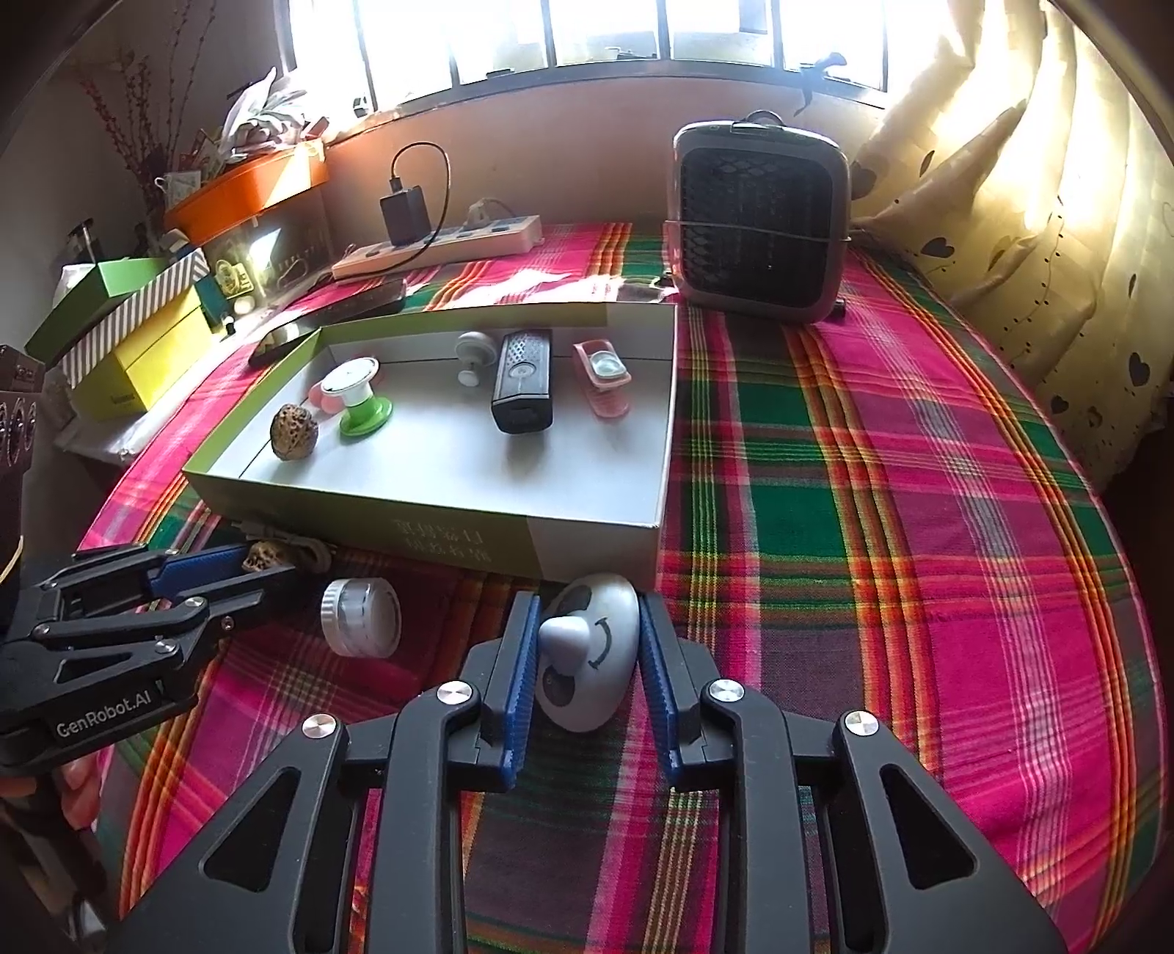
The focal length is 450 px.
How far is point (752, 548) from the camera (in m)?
0.155
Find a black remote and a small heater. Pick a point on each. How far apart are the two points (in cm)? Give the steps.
Black remote: at (523, 409), depth ≈ 19.2 cm
Small heater: at (760, 197), depth ≈ 20.8 cm
Gap in the image plane ≈ 18.8 cm
Depth gap = 20.8 − 19.2 = 1.6 cm
Straight-line distance = √(gap in the image plane² + depth gap²) = √(18.8² + 1.6²) = 18.9 cm
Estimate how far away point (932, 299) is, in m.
0.312
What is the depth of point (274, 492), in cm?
15.0
